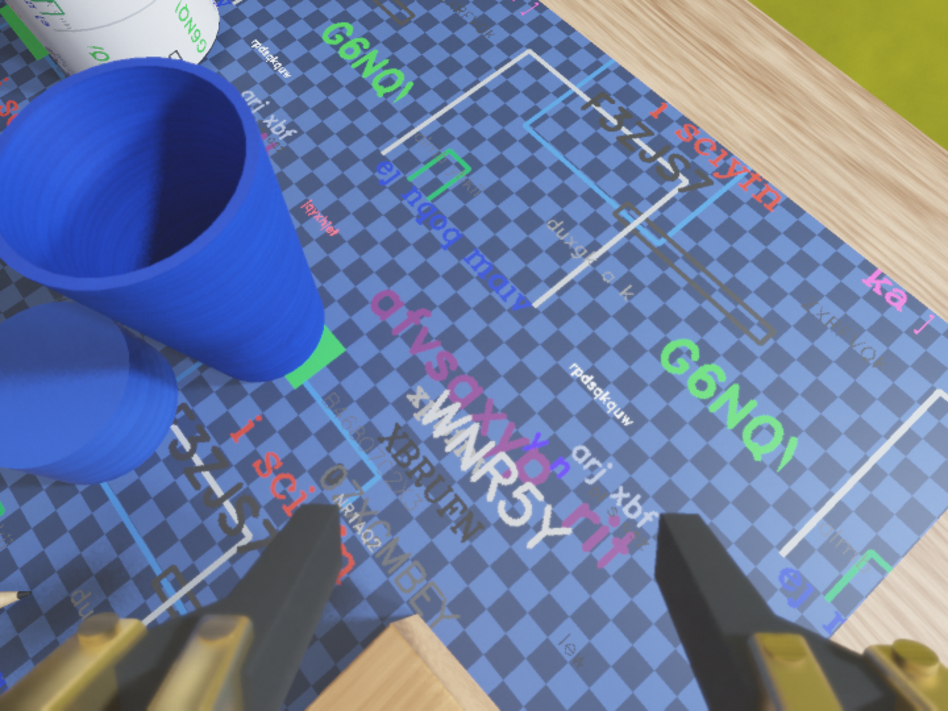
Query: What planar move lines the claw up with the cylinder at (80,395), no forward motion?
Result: 13.0 cm to the left and 0.2 cm up
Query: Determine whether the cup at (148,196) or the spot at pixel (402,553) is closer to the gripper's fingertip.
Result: The spot at pixel (402,553)
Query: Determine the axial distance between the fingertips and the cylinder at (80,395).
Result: Around 7.6 cm
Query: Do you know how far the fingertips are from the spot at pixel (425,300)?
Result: Around 13.4 cm
